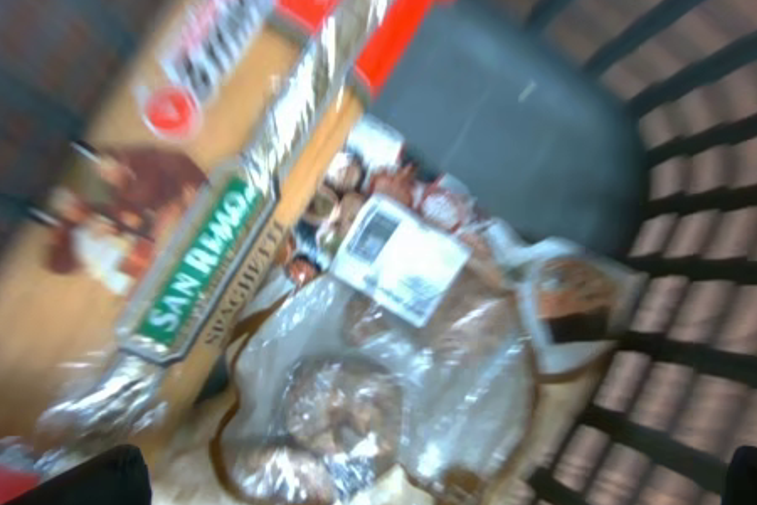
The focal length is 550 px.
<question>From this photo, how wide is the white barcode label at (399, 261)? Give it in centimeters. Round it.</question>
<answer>5 centimeters</answer>
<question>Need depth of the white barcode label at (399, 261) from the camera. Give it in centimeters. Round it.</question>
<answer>24 centimeters</answer>
